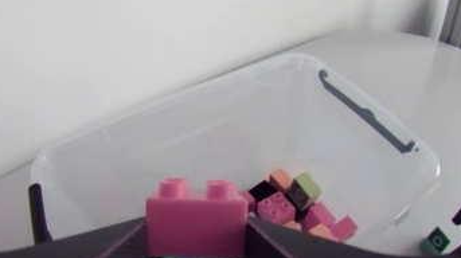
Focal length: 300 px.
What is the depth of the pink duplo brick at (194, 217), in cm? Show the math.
Physical span ≈ 3.3 cm
Endpoints: (146, 215), (247, 221)
Apparent span = sqrt((247 - 146)^2 + (221 - 215)^2) = 101 px
Distance = focal length * physical span / apparent span = 300 * 3.3 / 101 = 9.8 cm
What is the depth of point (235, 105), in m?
0.287
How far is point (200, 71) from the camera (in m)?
0.584
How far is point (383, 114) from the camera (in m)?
0.223
